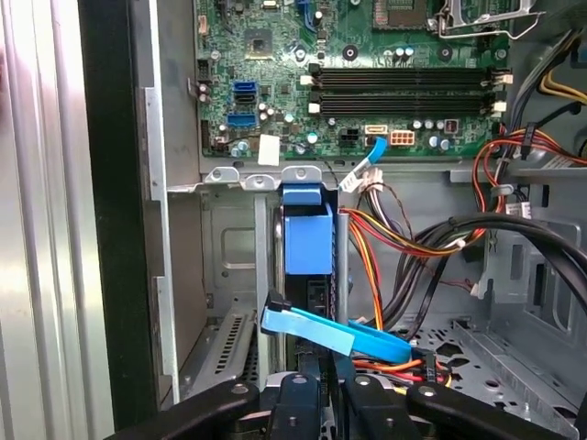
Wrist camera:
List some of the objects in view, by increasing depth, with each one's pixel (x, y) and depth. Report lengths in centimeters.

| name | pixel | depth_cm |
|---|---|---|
| blue plastic drive bracket | [342, 339] | 14.1 |
| blue plastic drive bracket | [308, 245] | 16.5 |
| black cable bundle | [562, 255] | 21.5 |
| red and yellow wire | [366, 252] | 28.2 |
| green motherboard | [325, 78] | 28.9 |
| black RAM slot | [358, 80] | 29.1 |
| black RAM slot | [331, 105] | 29.3 |

